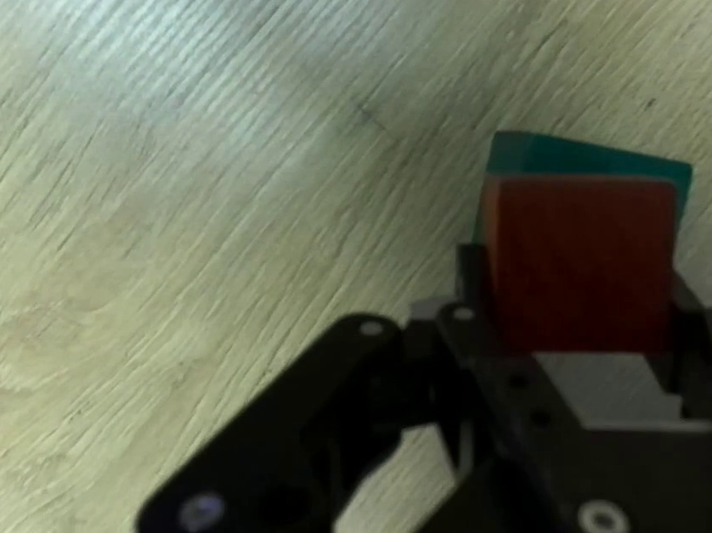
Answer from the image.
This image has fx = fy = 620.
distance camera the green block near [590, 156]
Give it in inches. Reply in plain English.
It's 8 inches away.
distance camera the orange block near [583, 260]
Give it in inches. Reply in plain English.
6 inches or so.
